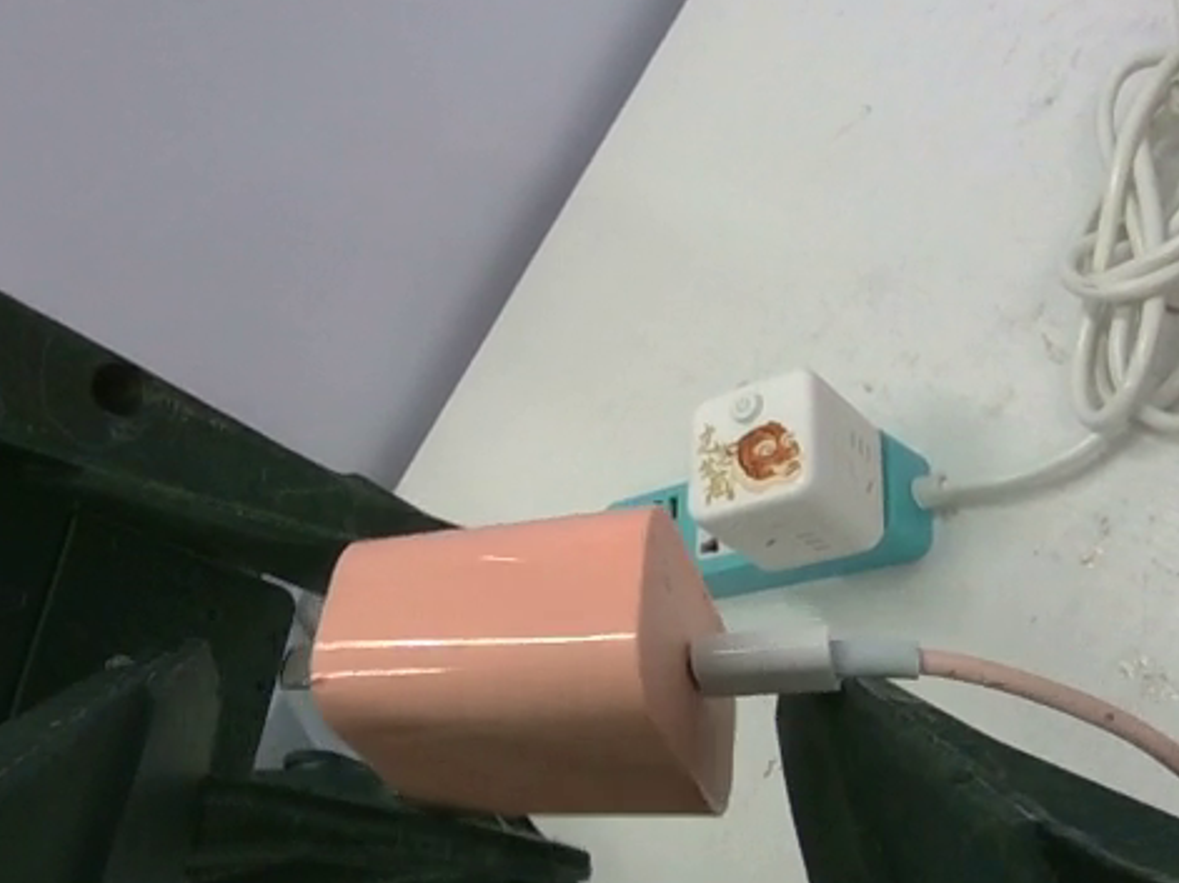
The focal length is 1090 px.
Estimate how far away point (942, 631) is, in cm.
43.1
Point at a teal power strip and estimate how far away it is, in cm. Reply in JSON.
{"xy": [909, 539], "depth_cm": 43.8}
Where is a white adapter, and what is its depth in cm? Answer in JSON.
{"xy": [784, 489], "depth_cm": 39.5}
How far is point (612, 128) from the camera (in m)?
0.70
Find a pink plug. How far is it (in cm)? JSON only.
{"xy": [504, 689], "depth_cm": 11.9}
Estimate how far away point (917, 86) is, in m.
0.53
